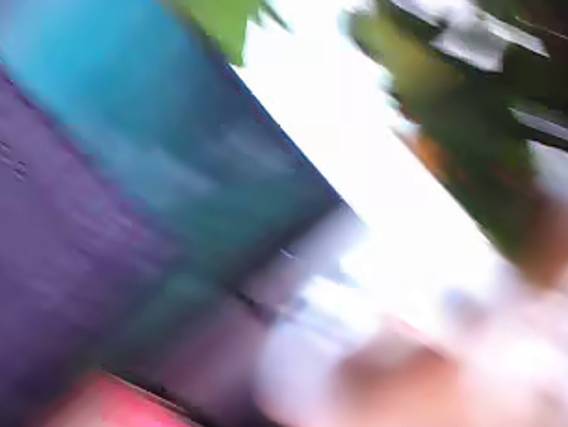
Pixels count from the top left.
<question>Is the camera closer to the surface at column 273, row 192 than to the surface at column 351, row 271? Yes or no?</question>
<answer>yes</answer>
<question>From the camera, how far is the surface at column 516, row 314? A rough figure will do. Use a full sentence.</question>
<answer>The surface at column 516, row 314 lies at roughly 46 cm from the camera.</answer>
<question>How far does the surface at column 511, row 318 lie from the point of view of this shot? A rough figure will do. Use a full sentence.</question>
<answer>From the lens, the surface at column 511, row 318 is about 46 cm away.</answer>
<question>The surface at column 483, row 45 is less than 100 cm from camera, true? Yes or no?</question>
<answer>yes</answer>
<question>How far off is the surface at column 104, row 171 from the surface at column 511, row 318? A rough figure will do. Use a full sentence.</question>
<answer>The segment joining the surface at column 511, row 318 and the surface at column 104, row 171 has a length of 24 cm.</answer>
